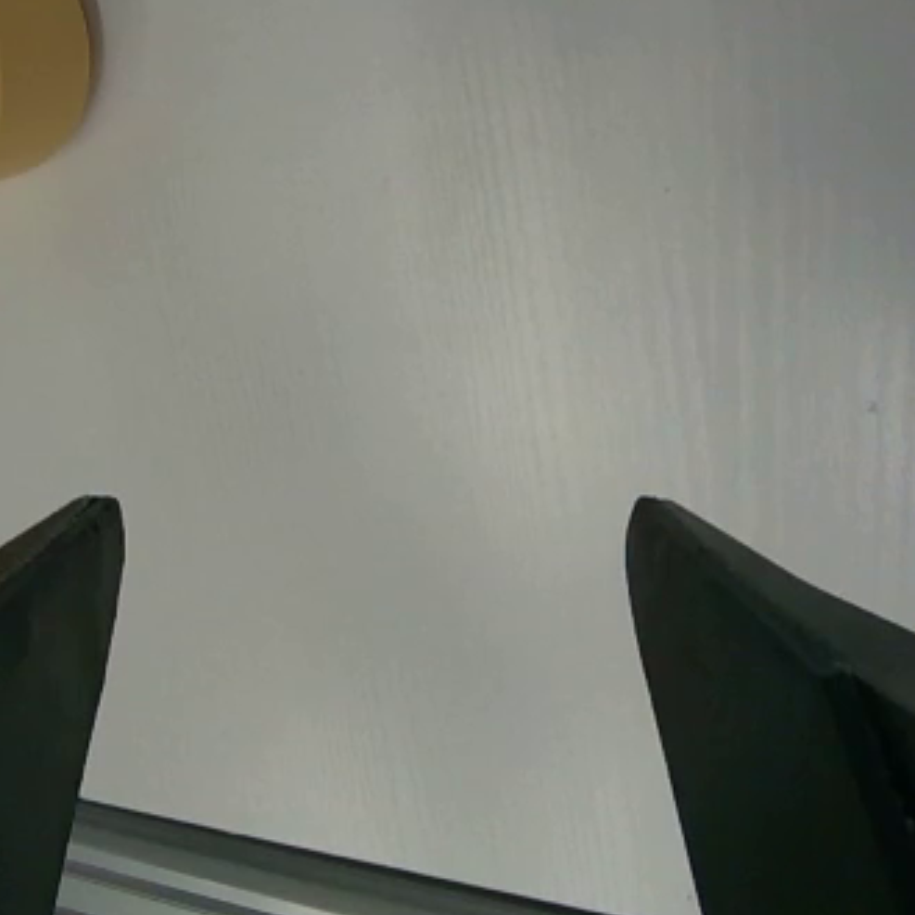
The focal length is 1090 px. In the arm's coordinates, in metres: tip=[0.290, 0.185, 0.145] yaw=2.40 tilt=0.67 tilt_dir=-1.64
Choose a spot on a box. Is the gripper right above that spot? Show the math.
Box: at (15, 9)
Where the gripper would land: (626, 281)
Error right in the image ≈ -0.147 m
Error up in the image ≈ 0.063 m
Image right, in the arm's axes = (cos(yaw), sin(yaw)) = (cos(2.40), sin(2.40)) = (-0.737, 0.675)
Image up, in the arm's axes = (-sin(yaw), cos(yaw)) = (-0.675, -0.737)
Move = error right * image right + error up * image up = -0.147 * (-0.737, 0.675) + 0.063 * (-0.675, -0.737) = (0.066, -0.146) m
New position = tip + move = (0.290, 0.185) + (0.066, -0.146) = (0.356, 0.039) m
Distance to move = sqrt(0.066^2 + (-0.146)^2) = 0.160 m
Lined up (within 0.02 m)? 0.160 >= 0.02, so no
